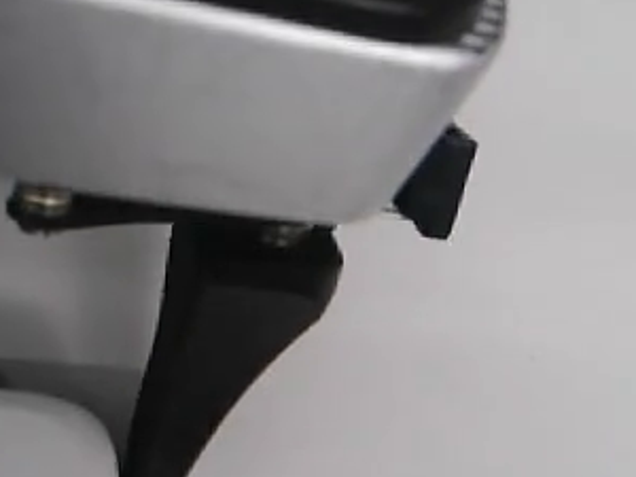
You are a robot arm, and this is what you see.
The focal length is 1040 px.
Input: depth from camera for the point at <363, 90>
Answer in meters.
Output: approx. 0.093 m
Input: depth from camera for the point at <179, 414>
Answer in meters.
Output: approx. 0.184 m
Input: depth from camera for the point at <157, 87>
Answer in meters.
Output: approx. 0.089 m
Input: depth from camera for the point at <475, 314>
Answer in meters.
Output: approx. 0.245 m
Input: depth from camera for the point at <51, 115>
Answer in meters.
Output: approx. 0.090 m
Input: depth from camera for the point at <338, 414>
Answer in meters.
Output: approx. 0.230 m
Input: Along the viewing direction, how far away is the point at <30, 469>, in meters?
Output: approx. 0.188 m
